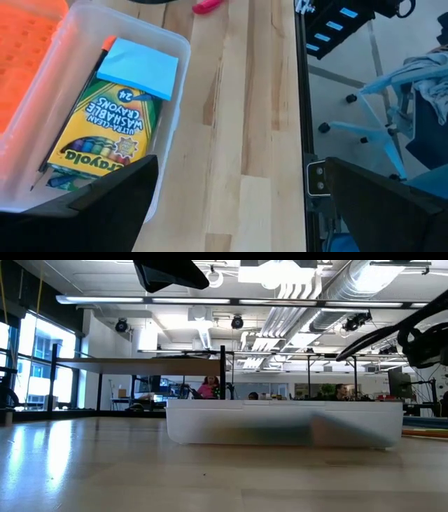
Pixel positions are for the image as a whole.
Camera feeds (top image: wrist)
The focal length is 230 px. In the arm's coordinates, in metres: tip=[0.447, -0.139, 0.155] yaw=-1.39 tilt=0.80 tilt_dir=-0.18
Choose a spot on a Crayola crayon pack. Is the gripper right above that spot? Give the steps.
Crayola crayon pack: pixel (105, 133)
Going straight down, the gripper lands at: (184, 197)
Error right in the image ≈ -0.086 m
Error up in the image ≈ 0.053 m
Image right, in the arm's axes = (cos(yaw), sin(yaw)) = (cos(-1.39), sin(-1.39)) = (0.180, -0.984)
Image up, in the arm's axes = (-sin(yaw), cos(yaw)) = (0.984, 0.180)
Move = error right * image right + error up * image up = -0.086 * (0.180, -0.984) + 0.053 * (0.984, 0.180) = (0.037, 0.094) m
New position = tip + move = (0.447, -0.139) + (0.037, 0.094) = (0.484, -0.045) m
Distance to move = sqrt(0.037^2 + 0.094^2) = 0.101 m
Lined up (within 0.02 m)? 0.101 >= 0.02, so no
